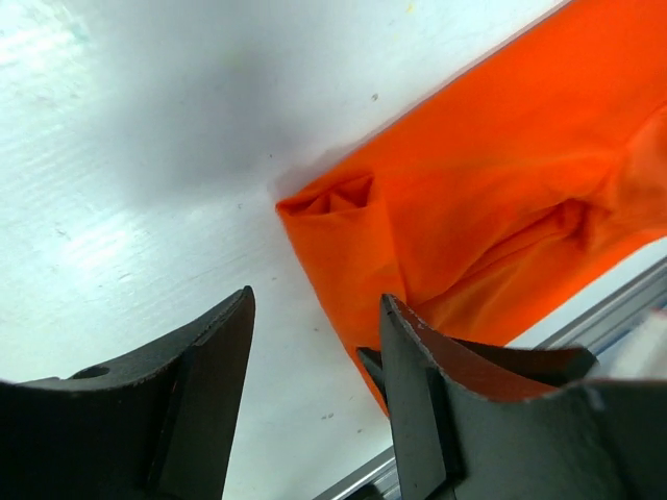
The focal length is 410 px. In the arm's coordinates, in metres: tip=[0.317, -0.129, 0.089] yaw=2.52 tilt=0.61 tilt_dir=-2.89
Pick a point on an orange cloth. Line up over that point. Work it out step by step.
Orange cloth: at (519, 182)
Going straight down, the gripper lands at: (260, 229)
Offset right in the picture ≈ 0.169 m
Offset up in the picture ≈ 0.011 m
Picture right, in the arm's axes = (cos(yaw), sin(yaw)) = (cos(2.52), sin(2.52)) = (-0.813, 0.582)
Picture up, in the arm's axes = (-sin(yaw), cos(yaw)) = (-0.582, -0.813)
Move = offset right * picture right + offset up * picture up = 0.169 * (-0.813, 0.582) + 0.011 * (-0.582, -0.813) = (-0.144, 0.089) m
Target = tip + move = (0.317, -0.129) + (-0.144, 0.089) = (0.173, -0.040) m
Length of the move = sqrt((-0.144)^2 + 0.089^2) = 0.169 m
Lined up before moving (within 0.02 m)? 0.169 >= 0.02, so no
